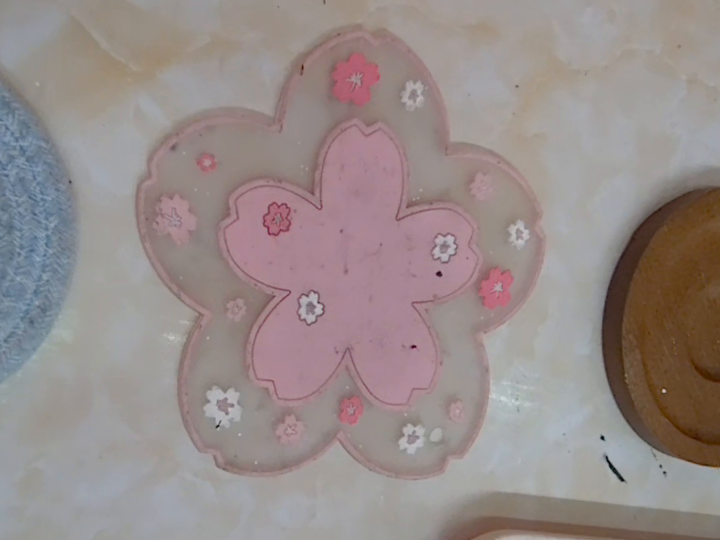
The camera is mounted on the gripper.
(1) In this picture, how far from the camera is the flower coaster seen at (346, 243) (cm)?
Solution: 24.5 cm
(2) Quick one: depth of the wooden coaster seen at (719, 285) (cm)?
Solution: 28.0 cm
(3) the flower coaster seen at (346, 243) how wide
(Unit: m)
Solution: 0.141 m
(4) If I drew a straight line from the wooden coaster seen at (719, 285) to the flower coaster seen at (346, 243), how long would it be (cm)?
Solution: 16.3 cm
